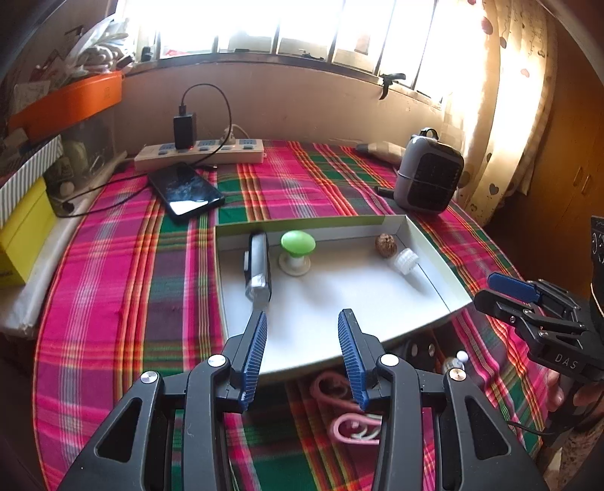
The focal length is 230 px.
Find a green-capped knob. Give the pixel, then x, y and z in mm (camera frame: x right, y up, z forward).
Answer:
(297, 251), at (-4, 5, 213)

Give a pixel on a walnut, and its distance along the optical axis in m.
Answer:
(386,244), 0.257 m

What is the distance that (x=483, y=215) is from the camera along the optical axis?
2.555 feet

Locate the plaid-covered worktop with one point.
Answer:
(113, 272)

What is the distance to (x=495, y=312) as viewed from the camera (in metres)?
0.127

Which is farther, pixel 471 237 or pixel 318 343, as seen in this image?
pixel 471 237

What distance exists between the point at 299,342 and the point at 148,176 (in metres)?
0.349

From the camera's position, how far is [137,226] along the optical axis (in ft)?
0.794

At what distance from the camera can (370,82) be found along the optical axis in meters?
0.476

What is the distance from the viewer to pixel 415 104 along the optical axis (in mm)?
533

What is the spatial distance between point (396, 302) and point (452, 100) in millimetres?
584

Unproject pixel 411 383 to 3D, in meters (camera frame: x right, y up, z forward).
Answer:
(0.036, -0.042, 0.063)

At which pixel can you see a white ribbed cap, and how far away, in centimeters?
[406,261], 24.3 centimeters

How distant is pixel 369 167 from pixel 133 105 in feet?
1.906

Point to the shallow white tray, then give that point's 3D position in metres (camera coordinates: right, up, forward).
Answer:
(427, 242), at (0.155, 0.018, 0.257)

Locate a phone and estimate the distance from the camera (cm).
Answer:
[185, 193], 28.8 cm

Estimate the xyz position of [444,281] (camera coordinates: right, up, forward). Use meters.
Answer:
(0.167, -0.029, 0.235)

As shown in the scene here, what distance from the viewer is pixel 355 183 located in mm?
411

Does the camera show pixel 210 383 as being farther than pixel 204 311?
No

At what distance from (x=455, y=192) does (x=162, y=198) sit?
64.2 cm

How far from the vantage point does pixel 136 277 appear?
194 mm

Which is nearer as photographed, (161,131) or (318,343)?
(318,343)

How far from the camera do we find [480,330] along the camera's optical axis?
8.50 inches
